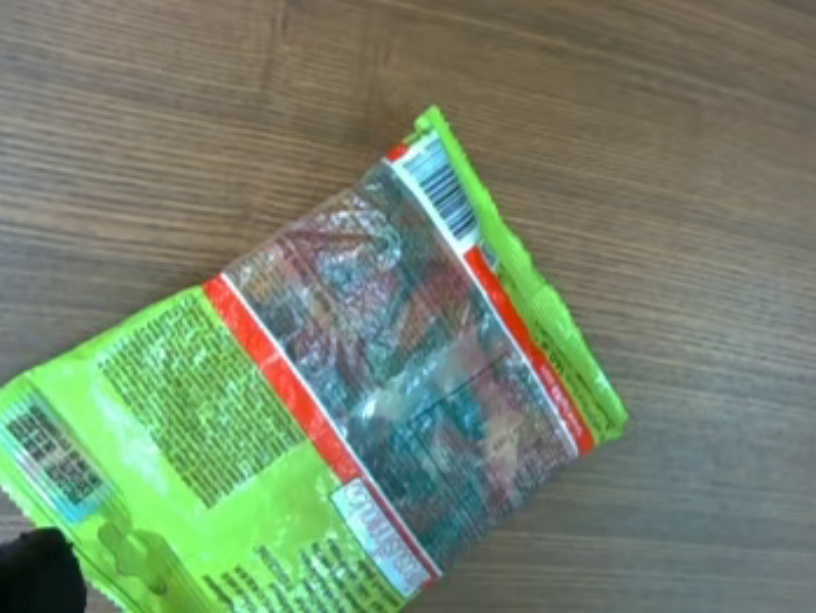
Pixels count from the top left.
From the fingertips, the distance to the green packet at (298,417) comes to 161 millimeters.
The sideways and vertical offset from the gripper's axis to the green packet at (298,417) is 53 millimeters to the left and 70 millimeters down.
